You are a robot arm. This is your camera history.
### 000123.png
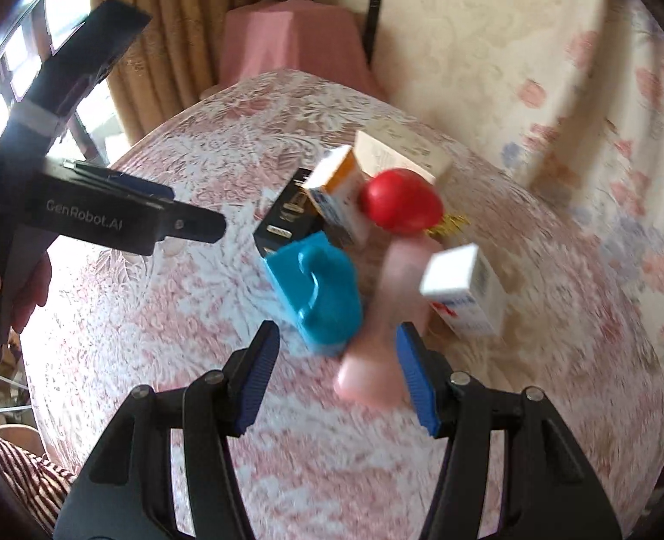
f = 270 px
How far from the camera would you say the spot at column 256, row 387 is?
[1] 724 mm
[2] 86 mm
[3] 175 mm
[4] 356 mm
[2]
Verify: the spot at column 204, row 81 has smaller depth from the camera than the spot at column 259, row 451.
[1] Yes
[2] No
[2]
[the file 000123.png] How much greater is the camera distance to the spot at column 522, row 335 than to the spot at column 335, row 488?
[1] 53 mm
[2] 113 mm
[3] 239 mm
[1]
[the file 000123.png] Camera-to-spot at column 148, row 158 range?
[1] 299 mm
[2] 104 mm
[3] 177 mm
[1]
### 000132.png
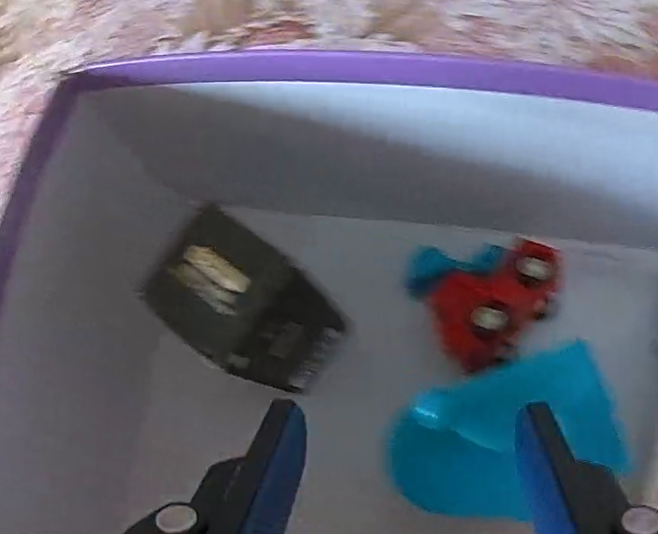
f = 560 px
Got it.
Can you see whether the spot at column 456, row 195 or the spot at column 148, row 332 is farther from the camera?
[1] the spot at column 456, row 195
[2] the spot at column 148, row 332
[2]
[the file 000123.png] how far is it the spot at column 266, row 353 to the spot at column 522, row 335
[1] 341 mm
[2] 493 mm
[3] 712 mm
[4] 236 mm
[4]
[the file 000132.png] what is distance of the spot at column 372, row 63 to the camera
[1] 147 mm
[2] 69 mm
[1]
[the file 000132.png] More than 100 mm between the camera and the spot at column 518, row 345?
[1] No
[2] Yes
[2]
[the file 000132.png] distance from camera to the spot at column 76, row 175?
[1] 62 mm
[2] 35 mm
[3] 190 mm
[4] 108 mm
[3]
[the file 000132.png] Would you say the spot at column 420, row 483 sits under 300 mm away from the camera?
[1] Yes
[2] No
[1]
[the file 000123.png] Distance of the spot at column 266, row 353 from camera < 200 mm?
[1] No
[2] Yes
[2]
